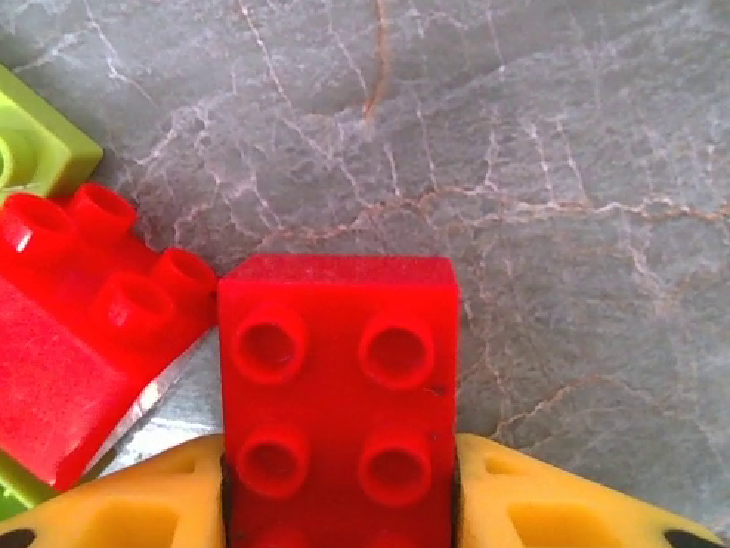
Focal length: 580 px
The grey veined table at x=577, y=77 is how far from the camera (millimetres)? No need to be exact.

84

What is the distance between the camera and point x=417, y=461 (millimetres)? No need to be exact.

75

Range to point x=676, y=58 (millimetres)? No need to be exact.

82

